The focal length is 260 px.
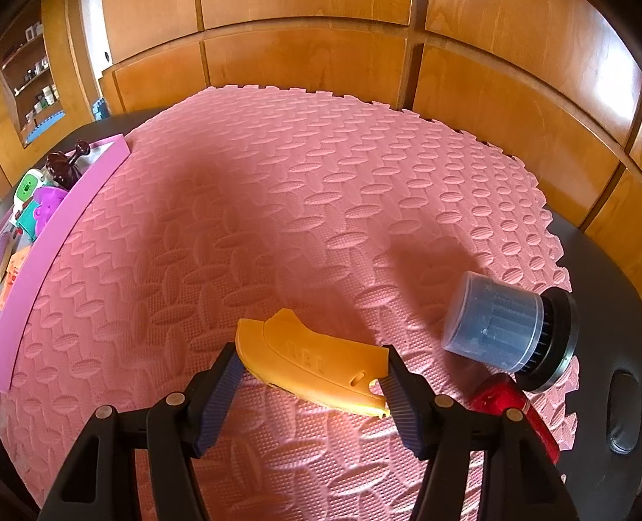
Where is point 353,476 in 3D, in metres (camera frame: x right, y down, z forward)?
(0.016, 0.095, 0.086)

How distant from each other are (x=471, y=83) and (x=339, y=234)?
31.9 cm

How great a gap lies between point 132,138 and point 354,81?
1.108 ft

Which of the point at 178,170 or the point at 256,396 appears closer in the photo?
the point at 256,396

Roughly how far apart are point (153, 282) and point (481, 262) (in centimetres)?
22.3

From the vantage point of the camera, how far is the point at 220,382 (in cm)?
8.0

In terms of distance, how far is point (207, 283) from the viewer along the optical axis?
14.3 cm

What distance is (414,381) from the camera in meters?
0.083

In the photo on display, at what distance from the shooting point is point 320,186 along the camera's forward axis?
7.86 inches

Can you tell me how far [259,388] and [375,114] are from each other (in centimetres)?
33.8

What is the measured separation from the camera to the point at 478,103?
27.4 centimetres

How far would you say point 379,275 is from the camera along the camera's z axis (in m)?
0.152

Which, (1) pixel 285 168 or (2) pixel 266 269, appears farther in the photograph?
(1) pixel 285 168

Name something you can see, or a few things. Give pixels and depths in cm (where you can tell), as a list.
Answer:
- pink foam mat (315, 194): 19.3 cm
- clear-capped dark cylinder (506, 330)
- tray (57, 237)

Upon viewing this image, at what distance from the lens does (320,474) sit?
0.086 m

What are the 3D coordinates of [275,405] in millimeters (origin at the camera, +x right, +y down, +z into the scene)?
(-20, 66, 105)

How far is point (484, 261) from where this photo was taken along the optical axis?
0.541 ft
